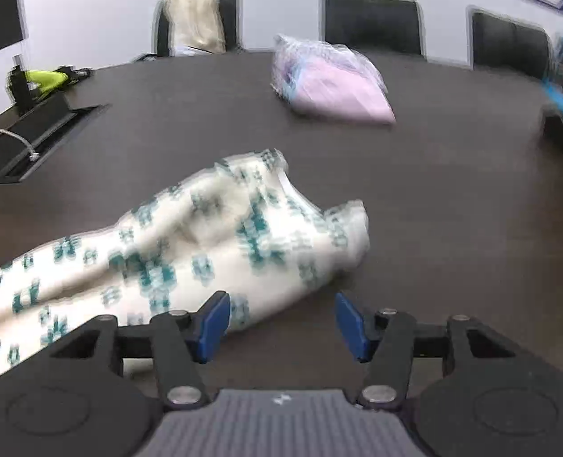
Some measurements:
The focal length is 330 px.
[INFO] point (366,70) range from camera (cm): 52
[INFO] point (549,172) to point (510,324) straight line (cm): 31
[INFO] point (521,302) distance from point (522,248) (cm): 7
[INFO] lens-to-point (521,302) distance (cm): 21
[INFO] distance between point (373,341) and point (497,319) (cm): 18
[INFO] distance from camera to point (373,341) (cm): 9
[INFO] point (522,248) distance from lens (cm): 26
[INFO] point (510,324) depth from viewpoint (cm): 20
